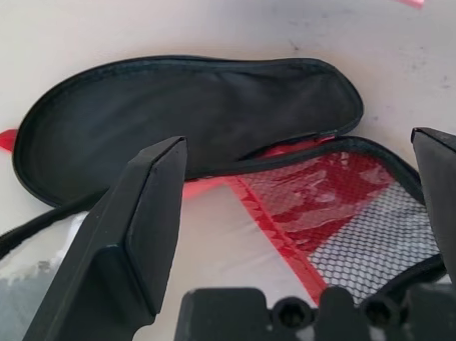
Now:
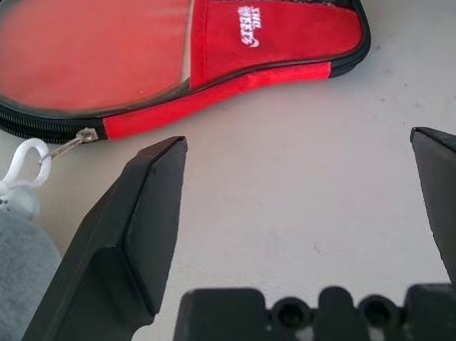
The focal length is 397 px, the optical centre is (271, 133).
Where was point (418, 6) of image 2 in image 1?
[408, 77]
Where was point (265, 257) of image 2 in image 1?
hidden
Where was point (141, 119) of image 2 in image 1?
hidden
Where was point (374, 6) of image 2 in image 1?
[368, 81]
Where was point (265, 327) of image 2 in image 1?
on the gripper
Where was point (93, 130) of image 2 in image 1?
hidden
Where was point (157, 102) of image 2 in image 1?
hidden
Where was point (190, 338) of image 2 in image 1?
on the gripper
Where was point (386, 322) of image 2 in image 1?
on the gripper
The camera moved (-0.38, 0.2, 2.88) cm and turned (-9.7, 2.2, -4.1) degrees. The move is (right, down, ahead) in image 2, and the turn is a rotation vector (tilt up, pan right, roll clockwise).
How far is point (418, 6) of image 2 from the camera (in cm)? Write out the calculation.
Match in image 1: (408, 77)
Lens distortion: small
With the camera's turn undone = (408, 77) rotated by (9.7, -2.2, 4.1) degrees = (402, 17)
Disparity in x = 402 - 418 = -16 px
Pixels from centre = 402 - 271 = 131 px
Depth = (focal length * move right - pixels from centre * move ahead) / disparity = (397 * (-0.38) - 131 * 2.88) / (-16) = (-150.86 - 377.28) / (-16) = -528.14 / (-16) = 33.0 cm
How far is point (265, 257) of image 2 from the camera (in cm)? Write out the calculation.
Match in image 1: hidden, so can't triangulate
Estimated depth: about 20.0 cm
